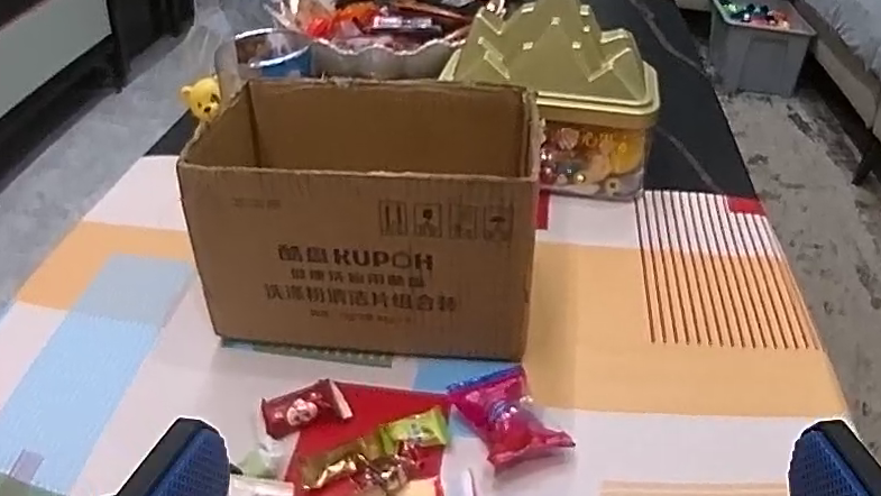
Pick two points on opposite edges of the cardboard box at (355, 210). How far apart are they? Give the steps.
Actual span ≈ 20.2 cm
Opposite edges: (348, 348), (363, 82)
Span in the image = √((363 − 348)² + (348 − 82)²) = 266 px
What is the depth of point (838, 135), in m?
1.69
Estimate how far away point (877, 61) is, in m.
1.30
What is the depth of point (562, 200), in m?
0.67
